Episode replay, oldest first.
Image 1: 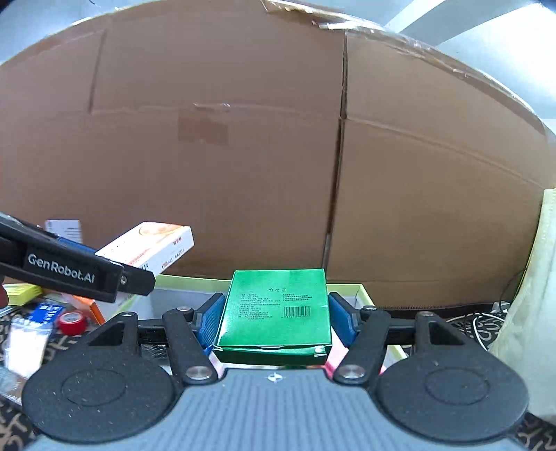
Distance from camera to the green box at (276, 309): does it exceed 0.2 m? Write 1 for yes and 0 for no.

0

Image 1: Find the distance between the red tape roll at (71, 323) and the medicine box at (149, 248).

0.243 m

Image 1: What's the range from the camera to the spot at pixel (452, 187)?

0.328 m

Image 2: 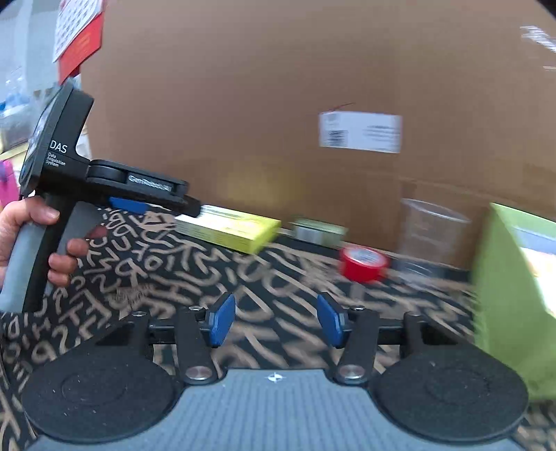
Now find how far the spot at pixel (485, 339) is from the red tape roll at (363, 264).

0.139 m

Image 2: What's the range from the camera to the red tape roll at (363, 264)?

0.232 m

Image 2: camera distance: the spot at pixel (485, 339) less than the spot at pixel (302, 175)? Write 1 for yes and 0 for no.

1

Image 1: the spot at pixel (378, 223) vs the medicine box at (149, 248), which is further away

the spot at pixel (378, 223)

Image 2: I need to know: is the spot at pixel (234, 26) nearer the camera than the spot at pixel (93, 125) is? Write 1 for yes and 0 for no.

1

